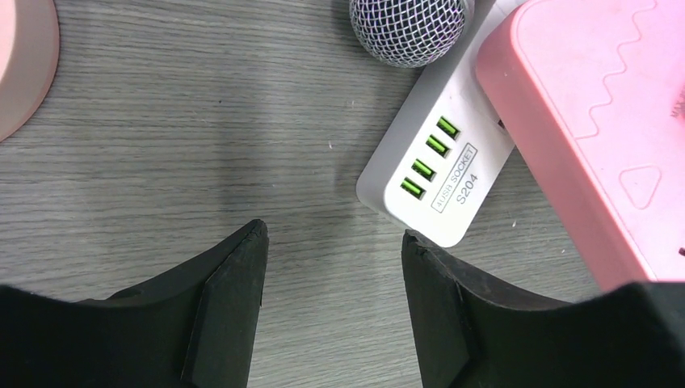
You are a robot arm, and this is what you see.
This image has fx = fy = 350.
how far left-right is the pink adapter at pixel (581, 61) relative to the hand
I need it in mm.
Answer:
84 millimetres to the right
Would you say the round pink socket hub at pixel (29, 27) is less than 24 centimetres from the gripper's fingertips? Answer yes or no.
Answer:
Yes
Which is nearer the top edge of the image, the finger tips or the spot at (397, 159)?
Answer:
The spot at (397, 159)
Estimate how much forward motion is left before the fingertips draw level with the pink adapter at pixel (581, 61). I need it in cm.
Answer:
Approx. 3 centimetres
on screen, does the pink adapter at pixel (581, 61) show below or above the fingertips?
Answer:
Above
